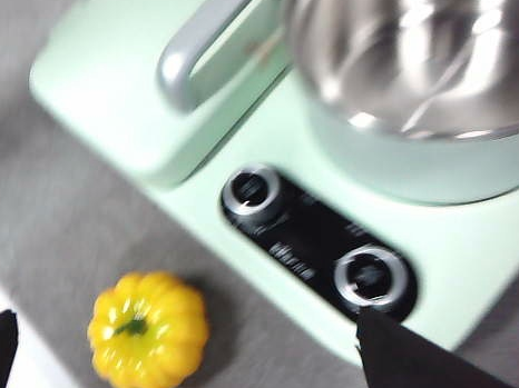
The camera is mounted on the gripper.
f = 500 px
1. distance left right from fingers to the pumpkin near (147, 332)? In cm, please. Tell me briefly.
Something like 2.6cm to the left.
2. Robot self-check: advance 35cm in gripper direction; still short of the pumpkin near (147, 332)?
No
3. tell me up or down in the wrist image to point at the pumpkin near (147, 332)
Tell me briefly.
Down, toward the pumpkin near (147, 332).
